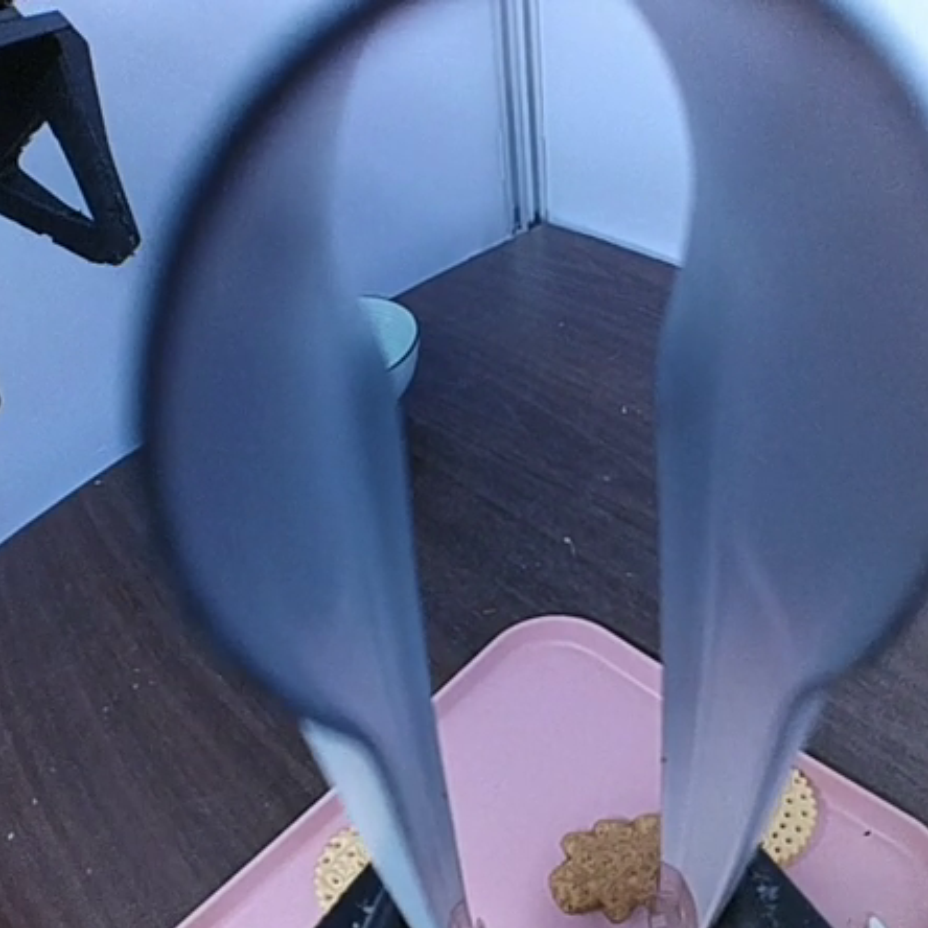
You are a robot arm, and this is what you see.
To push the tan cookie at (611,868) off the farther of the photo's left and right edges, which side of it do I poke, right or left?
Right
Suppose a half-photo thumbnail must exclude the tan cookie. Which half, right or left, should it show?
Left
